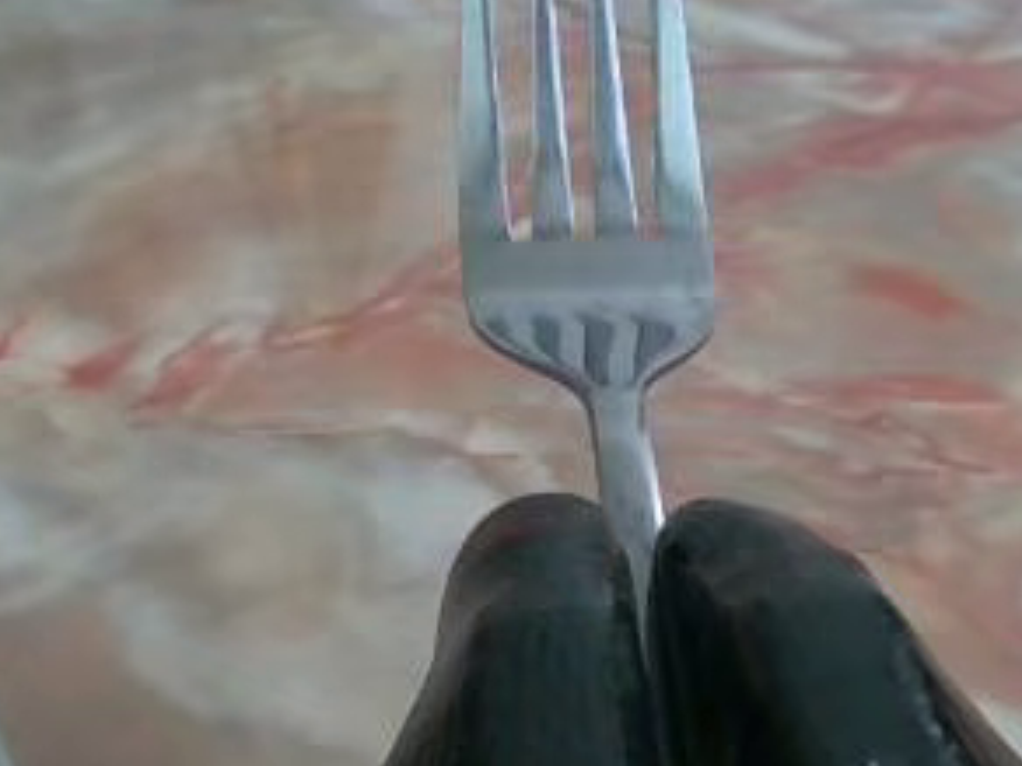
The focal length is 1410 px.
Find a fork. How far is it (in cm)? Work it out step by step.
Pixel: (589, 285)
Edge pixels: (466, 277), (711, 264)
Size in pixels = sqrt((711 - 466)^2 + (277 - 264)^2) = 245 px
True size ≈ 2.3 cm
Depth = focal length * true size / size in pixels = 1410 * 2.3 / 245 = 13.2 cm
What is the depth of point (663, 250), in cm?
13.2
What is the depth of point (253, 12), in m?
0.433
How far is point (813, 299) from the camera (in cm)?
30.6
